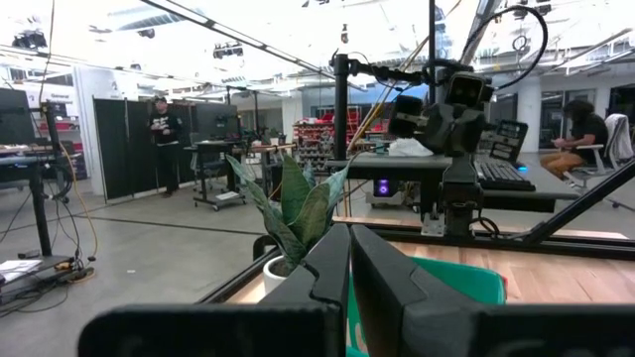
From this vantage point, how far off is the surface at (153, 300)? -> About 76.7 inches.
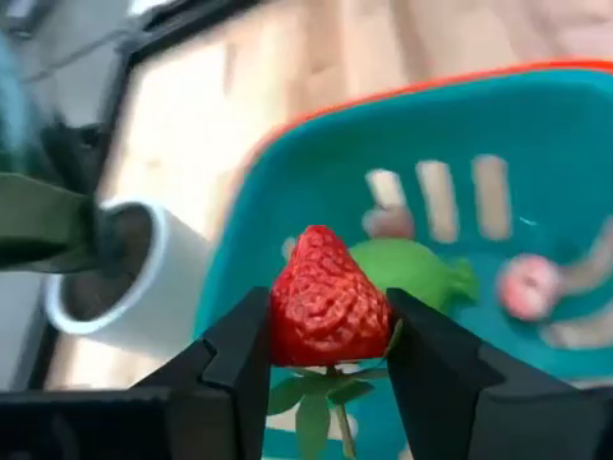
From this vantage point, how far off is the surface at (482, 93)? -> About 6.9 inches.
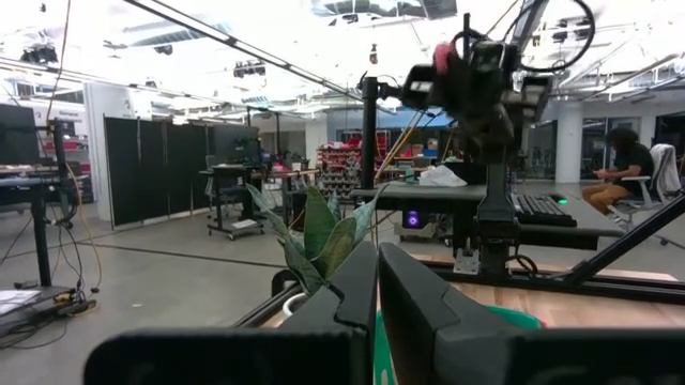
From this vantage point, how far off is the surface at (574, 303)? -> About 24.2 inches.
